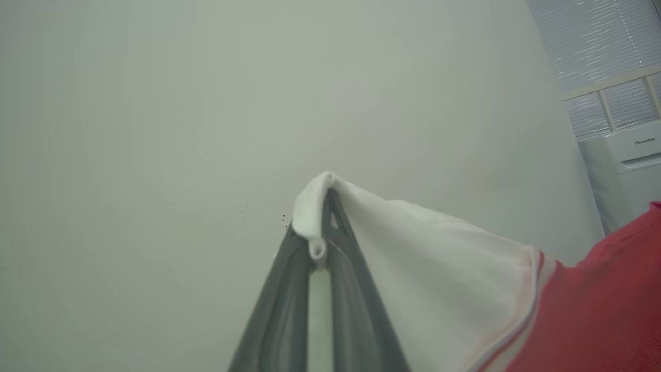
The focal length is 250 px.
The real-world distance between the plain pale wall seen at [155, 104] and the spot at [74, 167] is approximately 0.178 m.
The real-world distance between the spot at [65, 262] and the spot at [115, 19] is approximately 0.460 m.
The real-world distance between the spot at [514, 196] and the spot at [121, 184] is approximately 0.930 m.
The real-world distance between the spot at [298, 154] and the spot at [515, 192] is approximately 0.613 m.
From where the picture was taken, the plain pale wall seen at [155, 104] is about 0.478 m away.
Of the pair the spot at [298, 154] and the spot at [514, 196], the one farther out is the spot at [514, 196].
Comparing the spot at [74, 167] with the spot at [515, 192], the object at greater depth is the spot at [515, 192].
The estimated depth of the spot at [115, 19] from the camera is 0.469 m.
